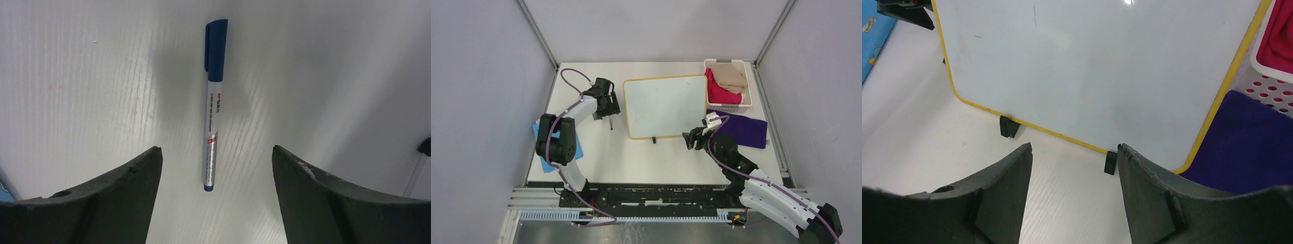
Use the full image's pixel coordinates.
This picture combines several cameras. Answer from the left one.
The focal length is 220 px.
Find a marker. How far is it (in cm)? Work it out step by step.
Position in the image: (214, 101)
Edges: (203, 185), (216, 20)
Apparent size = √((216 − 203)² + (185 − 20)²) = 166 px
Real size ≈ 13.4 cm
Depth = focal length × real size ÷ apparent size = 220 × 13.4 ÷ 166 = 17.8 cm
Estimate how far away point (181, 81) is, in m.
0.163
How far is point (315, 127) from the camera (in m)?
0.189
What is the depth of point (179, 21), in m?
0.147
